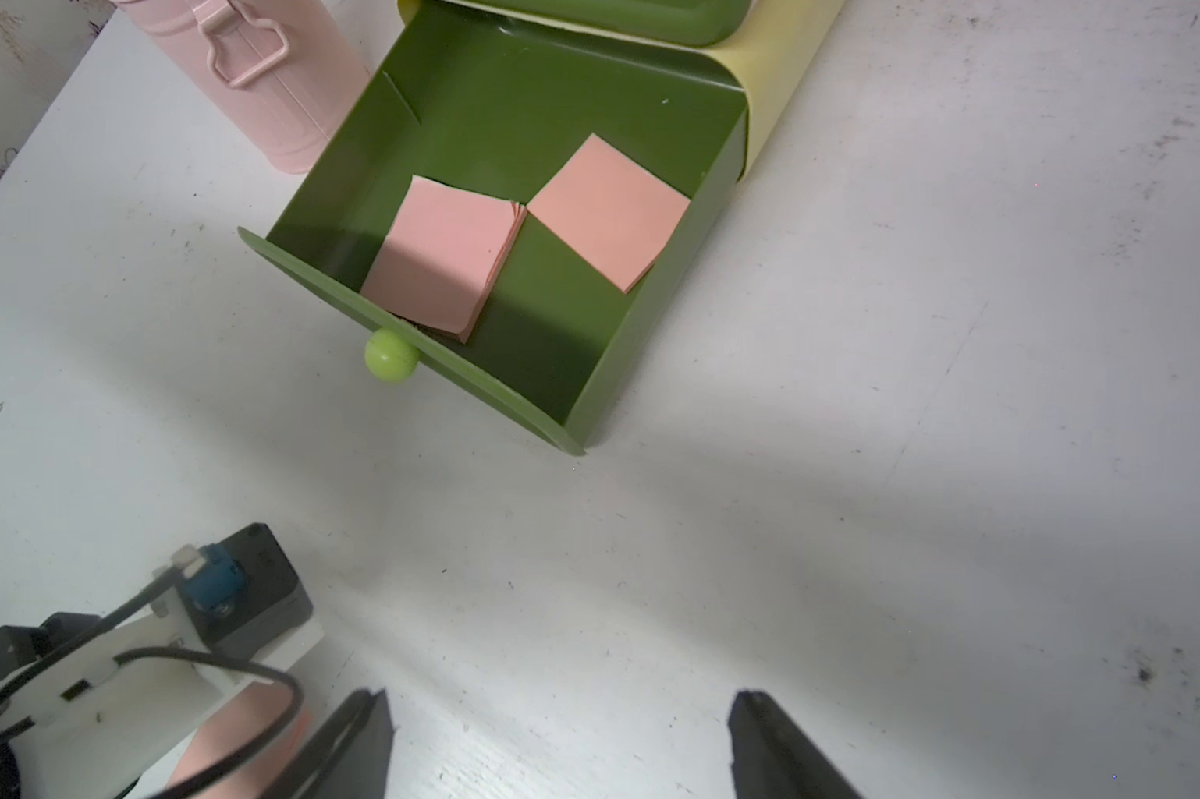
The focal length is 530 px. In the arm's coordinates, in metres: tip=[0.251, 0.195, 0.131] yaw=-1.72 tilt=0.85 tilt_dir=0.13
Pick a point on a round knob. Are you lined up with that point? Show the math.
Round knob: at (389, 351)
Where the gripper would land if it went straight down: (642, 668)
Gap right in the picture: about -0.099 m
Gap up in the picture: about 0.121 m
Picture right, in the arm's axes = (cos(yaw), sin(yaw)) = (cos(-1.72), sin(-1.72)) = (-0.149, -0.989)
Picture up, in the arm's axes = (-sin(yaw), cos(yaw)) = (0.989, -0.149)
Move = gap right * picture right + gap up * picture up = -0.099 * (-0.149, -0.989) + 0.121 * (0.989, -0.149) = (0.134, 0.080) m
Target = tip + move = (0.251, 0.195) + (0.134, 0.080) = (0.385, 0.275) m
Length of the move = sqrt(0.134^2 + 0.080^2) = 0.156 m
Lined up (within 0.02 m)? 0.156 >= 0.02, so no
